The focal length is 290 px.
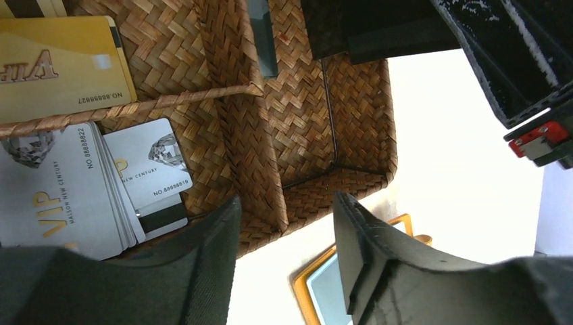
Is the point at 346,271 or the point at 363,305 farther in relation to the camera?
the point at 346,271

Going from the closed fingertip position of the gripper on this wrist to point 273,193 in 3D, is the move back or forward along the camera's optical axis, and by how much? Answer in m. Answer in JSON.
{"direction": "forward", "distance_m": 0.037}

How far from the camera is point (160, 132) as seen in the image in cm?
20.6

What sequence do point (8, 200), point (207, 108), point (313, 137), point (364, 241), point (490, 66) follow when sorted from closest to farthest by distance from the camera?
point (364, 241) < point (490, 66) < point (8, 200) < point (207, 108) < point (313, 137)

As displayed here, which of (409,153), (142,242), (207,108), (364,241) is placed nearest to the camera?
(364,241)

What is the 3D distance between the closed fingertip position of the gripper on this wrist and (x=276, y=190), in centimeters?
3.4

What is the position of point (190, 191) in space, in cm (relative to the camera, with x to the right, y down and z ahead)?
(-7.9, 2.2, 22.8)

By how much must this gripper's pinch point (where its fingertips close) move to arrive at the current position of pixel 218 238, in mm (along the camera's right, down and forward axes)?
(-27, 9, -40)

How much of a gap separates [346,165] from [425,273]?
0.733 ft

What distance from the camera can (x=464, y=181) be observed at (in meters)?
0.46

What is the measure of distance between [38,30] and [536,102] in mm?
251

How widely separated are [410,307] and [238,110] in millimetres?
163

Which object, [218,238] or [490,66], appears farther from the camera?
[490,66]

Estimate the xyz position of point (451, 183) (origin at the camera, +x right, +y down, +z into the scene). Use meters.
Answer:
(0.240, 0.031, 0.436)

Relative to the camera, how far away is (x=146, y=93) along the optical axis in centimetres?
20.3

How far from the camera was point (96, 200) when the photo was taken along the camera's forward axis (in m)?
0.18

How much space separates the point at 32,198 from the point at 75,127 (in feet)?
0.15

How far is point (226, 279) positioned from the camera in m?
0.12

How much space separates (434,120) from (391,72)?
0.349ft

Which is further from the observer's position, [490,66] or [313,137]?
[313,137]

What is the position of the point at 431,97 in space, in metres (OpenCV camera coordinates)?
(0.184, -0.086, 0.382)

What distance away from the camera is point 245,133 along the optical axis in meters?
0.20

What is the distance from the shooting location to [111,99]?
18.8 centimetres

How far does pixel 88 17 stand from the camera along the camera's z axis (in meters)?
0.17

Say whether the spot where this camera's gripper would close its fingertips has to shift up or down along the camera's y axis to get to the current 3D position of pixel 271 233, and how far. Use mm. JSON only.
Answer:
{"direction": "down", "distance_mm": 27}

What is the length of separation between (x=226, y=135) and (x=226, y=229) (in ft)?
0.40

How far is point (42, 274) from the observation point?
0.04m
